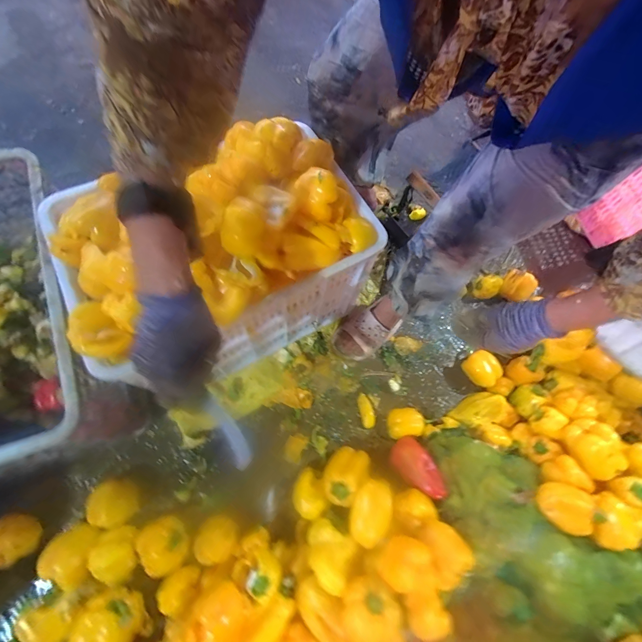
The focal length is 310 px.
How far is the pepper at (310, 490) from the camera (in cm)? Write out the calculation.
Edge pixels: (302, 471), (315, 519)
Physical size ≈ 10.3 cm
Apparent size = sqrt((315 - 302)^2 + (519 - 471)^2) = 50 px
Depth = focal length * physical size / apparent size = 310 * 10.3 / 50 = 63.9 cm
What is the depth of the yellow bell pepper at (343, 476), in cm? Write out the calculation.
Edge pixels: (363, 450), (330, 502)
Physical size ≈ 12.7 cm
Apparent size = sqrt((363 - 330)^2 + (502 - 450)^2) = 62 px
Depth = focal length * physical size / apparent size = 310 * 12.7 / 62 = 63.5 cm
